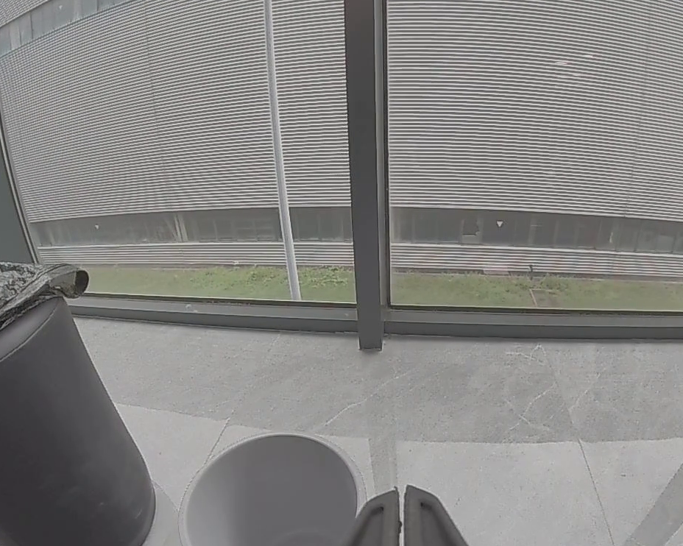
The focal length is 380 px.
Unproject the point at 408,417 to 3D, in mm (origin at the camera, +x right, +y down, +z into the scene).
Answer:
(147, 329, 821)

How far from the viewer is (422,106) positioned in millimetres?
884

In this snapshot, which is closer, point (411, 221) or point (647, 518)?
point (647, 518)

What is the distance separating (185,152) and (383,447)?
96.7 cm

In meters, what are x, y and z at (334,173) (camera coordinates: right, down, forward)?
(-0.022, -0.271, 1.031)

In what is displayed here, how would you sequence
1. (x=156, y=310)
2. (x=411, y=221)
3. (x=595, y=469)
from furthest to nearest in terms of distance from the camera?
(x=156, y=310) → (x=411, y=221) → (x=595, y=469)

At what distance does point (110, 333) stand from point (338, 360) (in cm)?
82.8

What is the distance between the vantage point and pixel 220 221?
45.63 inches

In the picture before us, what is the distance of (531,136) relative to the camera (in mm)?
856

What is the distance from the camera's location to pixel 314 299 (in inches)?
47.77

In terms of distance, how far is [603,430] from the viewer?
69.1cm

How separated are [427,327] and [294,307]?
42.3 centimetres

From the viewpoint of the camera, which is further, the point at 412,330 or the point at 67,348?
the point at 412,330

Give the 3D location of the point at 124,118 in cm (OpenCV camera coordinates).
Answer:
(-67.9, -47.6, 107.4)

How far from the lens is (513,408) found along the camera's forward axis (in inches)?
31.40

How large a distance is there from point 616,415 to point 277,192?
106.8cm

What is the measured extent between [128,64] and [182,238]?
0.564m

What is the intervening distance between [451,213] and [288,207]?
1.508 ft

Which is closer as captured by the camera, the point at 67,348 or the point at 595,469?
the point at 67,348

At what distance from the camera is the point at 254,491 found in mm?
525

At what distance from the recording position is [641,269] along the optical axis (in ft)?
3.044

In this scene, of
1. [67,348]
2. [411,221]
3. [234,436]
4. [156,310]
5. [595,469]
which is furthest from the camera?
[156,310]

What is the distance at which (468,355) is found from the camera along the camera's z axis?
0.989m
